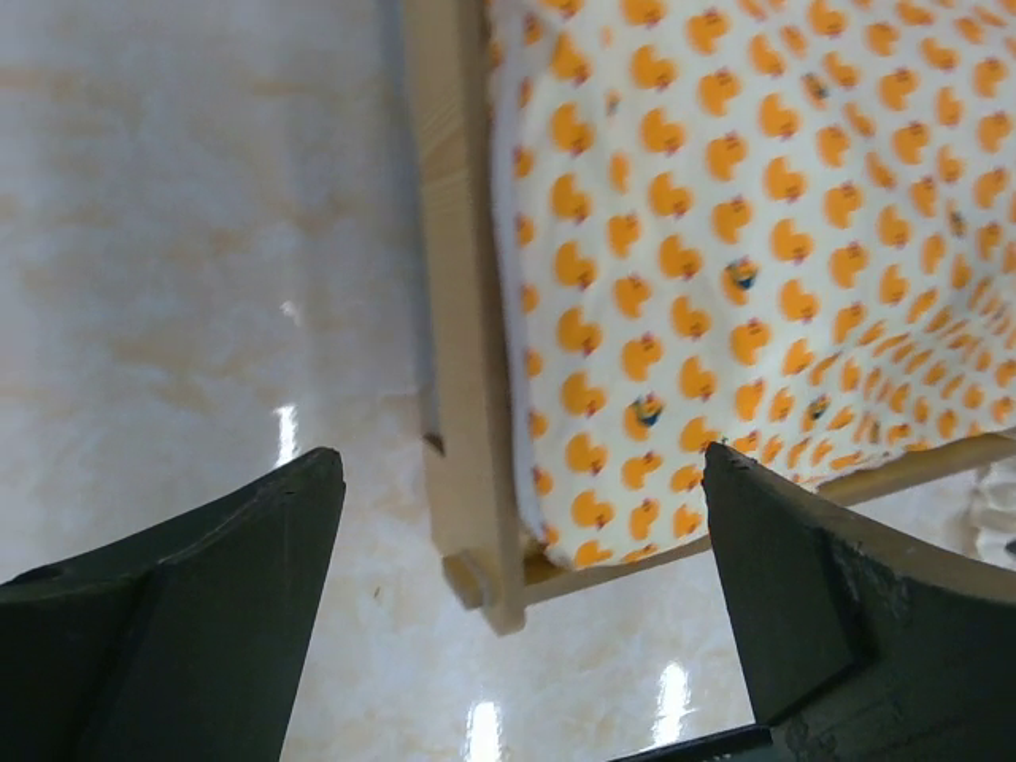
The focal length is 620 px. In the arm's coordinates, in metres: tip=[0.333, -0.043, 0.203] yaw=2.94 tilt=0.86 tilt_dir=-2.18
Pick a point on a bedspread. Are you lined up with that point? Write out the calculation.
Bedspread: pixel (713, 237)
Spot straight below the gripper: (374, 386)
Error right in the image ≈ 0.094 m
Error up in the image ≈ 0.063 m
Image right, in the arm's axes = (cos(yaw), sin(yaw)) = (cos(2.94), sin(2.94)) = (-0.980, 0.200)
Image up, in the arm's axes = (-sin(yaw), cos(yaw)) = (-0.200, -0.980)
Move = error right * image right + error up * image up = 0.094 * (-0.980, 0.200) + 0.063 * (-0.200, -0.980) = (-0.105, -0.043) m
New position = tip + move = (0.333, -0.043) + (-0.105, -0.043) = (0.228, -0.086) m
Distance to move = sqrt((-0.105)^2 + (-0.043)^2) = 0.113 m
Lined up (within 0.02 m)? 0.113 >= 0.02, so no
